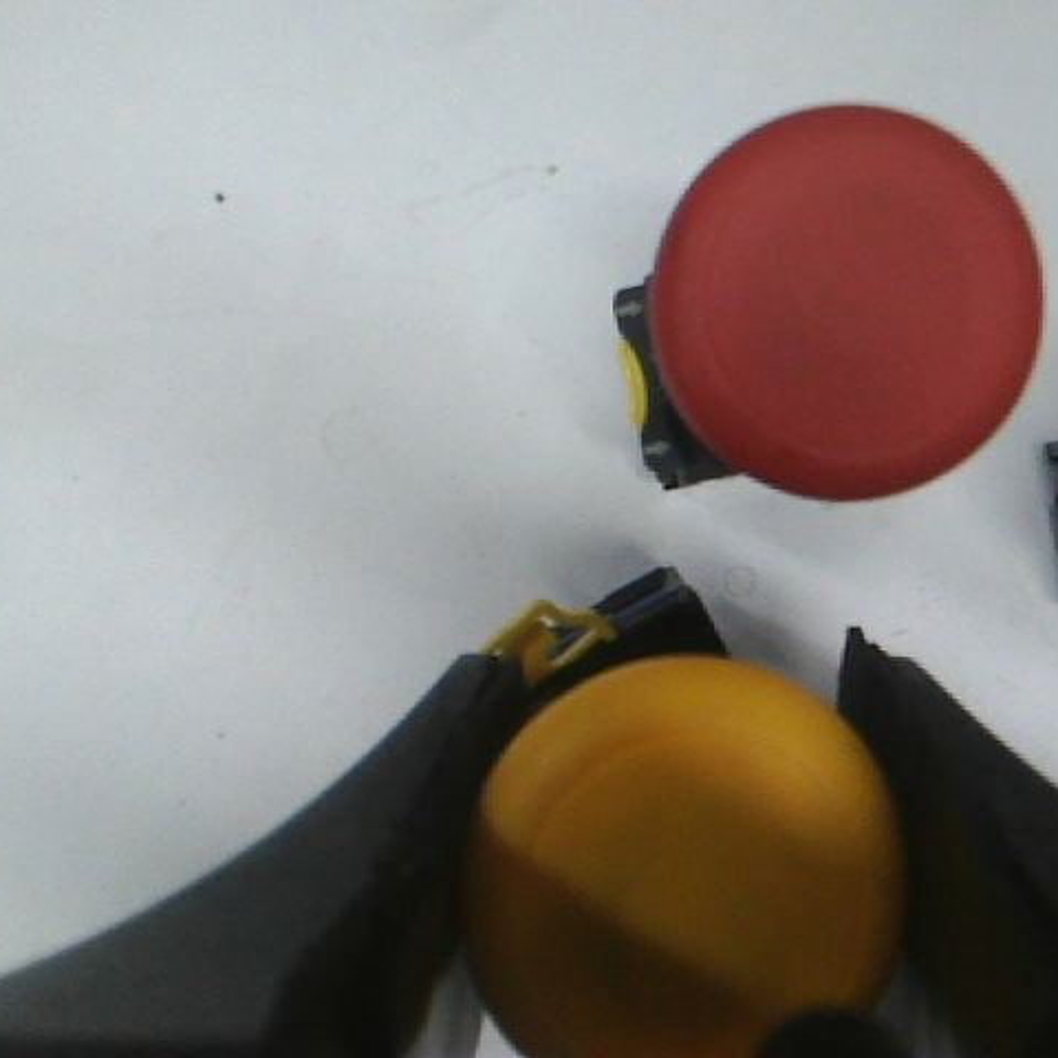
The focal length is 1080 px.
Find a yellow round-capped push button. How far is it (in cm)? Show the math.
Pixel: (686, 858)
Edge pixels: (470, 857), (902, 857)
Size in pixels = 902 − 470 = 432 px
True size ≈ 3.9 cm
Depth = focal length × true size / size in pixels = 1080 × 3.9 / 432 = 9.8 cm
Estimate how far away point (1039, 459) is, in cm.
18.1
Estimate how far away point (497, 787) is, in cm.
10.0
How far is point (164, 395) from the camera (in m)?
0.17
